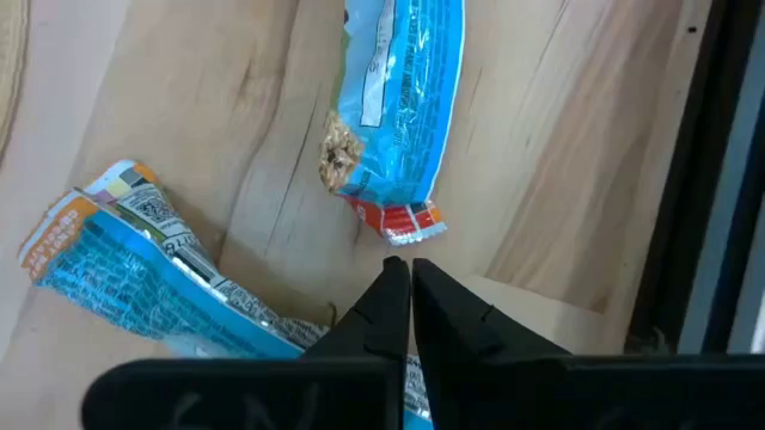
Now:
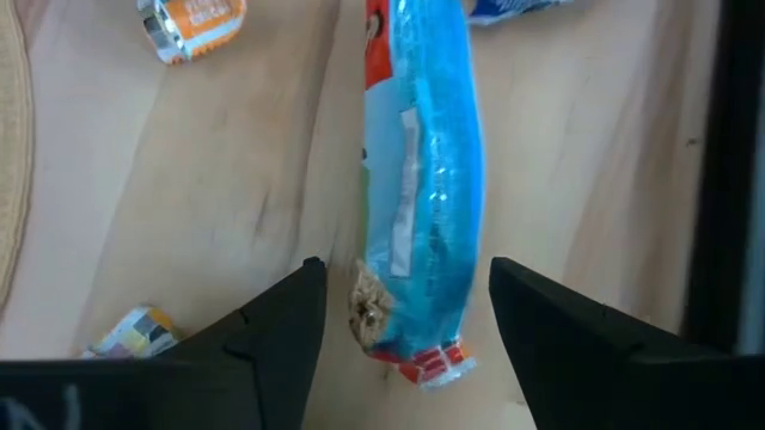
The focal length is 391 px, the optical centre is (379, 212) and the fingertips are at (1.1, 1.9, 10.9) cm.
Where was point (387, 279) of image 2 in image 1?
[358, 128]
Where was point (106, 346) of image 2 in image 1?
[94, 191]
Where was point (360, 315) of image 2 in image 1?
[328, 162]
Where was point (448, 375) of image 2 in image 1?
[416, 235]
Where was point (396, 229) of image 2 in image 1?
[369, 78]
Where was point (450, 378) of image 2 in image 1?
[417, 238]
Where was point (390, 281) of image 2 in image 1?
[360, 130]
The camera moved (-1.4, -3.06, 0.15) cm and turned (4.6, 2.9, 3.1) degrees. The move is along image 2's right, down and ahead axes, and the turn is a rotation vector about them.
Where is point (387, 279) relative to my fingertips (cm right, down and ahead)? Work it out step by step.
Same point in image 1: (358, 128)
Lens distortion: small
Corrected for the turn = (358, 128) rotated by (-4.6, -2.9, -3.1) degrees = (335, 162)
Disparity in y = 162 − 279 = -117 px
Pixels from centre = 162 − 212 = -50 px
Depth = (focal length × move down − pixels from centre × move ahead) ÷ disparity = (391 × (-3.06) − (-50) × 0.15) ÷ (-117) = (-1196.46 − (-7.5)) ÷ (-117) = -1188.96 ÷ (-117) = 10.2 cm
Right of the camera = (x − centre x) × depth ÷ focal length = (387 − 379) × 10.2 ÷ 391 = 0.2 cm
Down from the camera = (y − centre y) × depth ÷ focal length = (279 − 212) × 10.2 ÷ 391 = 1.7 cm
Offset = (right, down, depth) − fingertips = (0.2, 1.7, 10.2) − (1.1, 1.9, 10.9) = (-0.9, -0.2, -0.7) cm
Between the fingers? yes
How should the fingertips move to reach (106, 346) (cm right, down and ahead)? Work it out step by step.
Same point in image 1: (94, 191)
Lens distortion: small
Corrected for the turn = (94, 191) rotated by (-4.6, -2.9, -3.1) degrees = (62, 239)
Disparity in y = 239 − 346 = -107 px
Pixels from centre = 239 − 212 = 27 px
Depth = (focal length × move down − pixels from centre × move ahead) ÷ disparity = (391 × (-3.06) − 27 × 0.15) ÷ (-107) = (-1196.46 − 4.05) ÷ (-107) = -1200.51 ÷ (-107) = 11.2 cm
Right of the camera = (x − centre x) × depth ÷ focal length = (106 − 379) × 11.2 ÷ 391 = -7.8 cm
Down from the camera = (y − centre y) × depth ÷ focal length = (346 − 212) × 11.2 ÷ 391 = 3.8 cm
Offset = (right, down, depth) − fingertips = (-7.8, 3.8, 11.2) − (1.1, 1.9, 10.9) = (-8.9, 1.9, 0.3) cm
Between the fingers? no
